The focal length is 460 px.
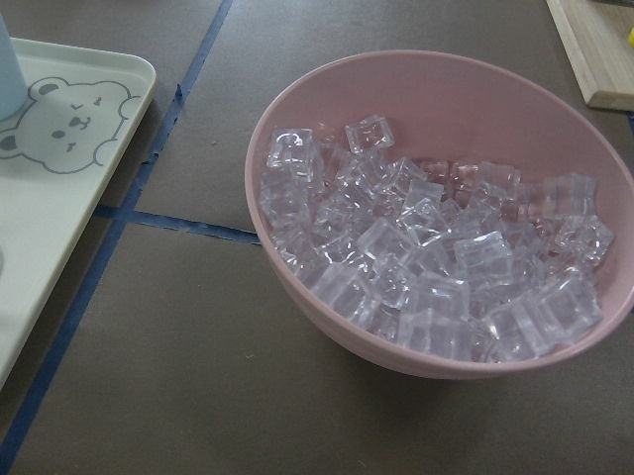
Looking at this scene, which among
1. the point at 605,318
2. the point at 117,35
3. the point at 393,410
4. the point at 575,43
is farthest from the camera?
the point at 575,43

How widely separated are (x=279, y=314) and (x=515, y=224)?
6.02 inches

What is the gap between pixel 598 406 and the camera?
0.896ft

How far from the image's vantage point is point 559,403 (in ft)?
0.893

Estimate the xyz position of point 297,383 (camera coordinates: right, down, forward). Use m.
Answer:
(-0.011, 0.083, 0.266)

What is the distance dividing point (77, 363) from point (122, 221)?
9.9 centimetres

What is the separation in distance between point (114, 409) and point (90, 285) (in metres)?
0.081

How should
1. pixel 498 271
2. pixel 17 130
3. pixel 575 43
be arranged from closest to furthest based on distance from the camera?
1. pixel 498 271
2. pixel 17 130
3. pixel 575 43

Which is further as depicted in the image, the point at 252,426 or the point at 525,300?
the point at 252,426

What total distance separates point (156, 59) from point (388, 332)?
335 millimetres

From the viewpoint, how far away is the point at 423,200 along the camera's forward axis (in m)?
0.261

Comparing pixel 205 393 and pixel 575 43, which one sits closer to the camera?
pixel 205 393

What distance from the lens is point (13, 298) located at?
10.94 inches

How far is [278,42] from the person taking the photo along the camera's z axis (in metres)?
0.438

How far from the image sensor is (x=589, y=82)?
42.7 cm

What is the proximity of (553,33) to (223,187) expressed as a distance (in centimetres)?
39.6

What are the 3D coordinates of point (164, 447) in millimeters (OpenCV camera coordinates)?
(-80, 109, 242)

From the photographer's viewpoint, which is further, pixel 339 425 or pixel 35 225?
pixel 35 225

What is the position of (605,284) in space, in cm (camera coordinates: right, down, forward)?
(14.0, 2.2, 22.4)

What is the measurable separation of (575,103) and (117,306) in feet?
1.387

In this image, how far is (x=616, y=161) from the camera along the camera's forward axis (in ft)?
0.791

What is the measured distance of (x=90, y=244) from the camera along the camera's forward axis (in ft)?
0.996

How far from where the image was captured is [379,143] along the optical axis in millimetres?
299
